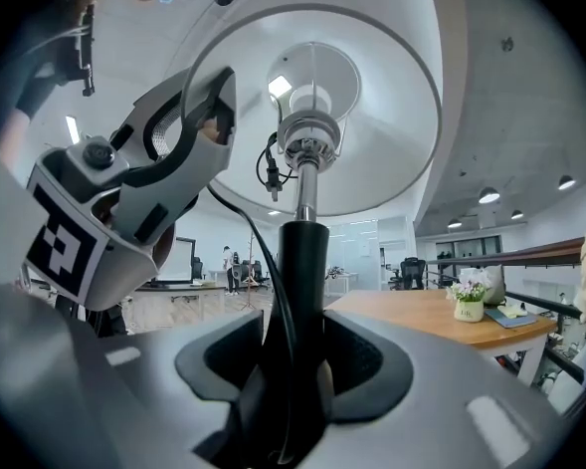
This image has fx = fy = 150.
### Tell me the distance from the camera to the spot at column 215, row 290. Report lengths in m. Leave out the unit.
1.47

### How far off is the spot at column 368, row 283 from whoever took this picture? Report lengths in m. Leave out the unit.
4.26

### Quick one: depth of the spot at column 189, row 274? Report lengths in m. Leave out the unit.
1.38

### What's the camera depth reading for the spot at column 208, row 285? Report lengths in m. Leave out the unit.
1.51

### Compare the spot at column 366, row 287 with the spot at column 201, row 299: which one is closer to the camera?
spot at column 201, row 299

### From the spot at column 368, row 283, how far is the spot at column 208, row 285? Report lengths in m. Leave out the unit.
4.39

### Between the spot at column 366, row 287 and the spot at column 348, row 303, how far is it? Report lengths in m. Leave out the unit.
4.01

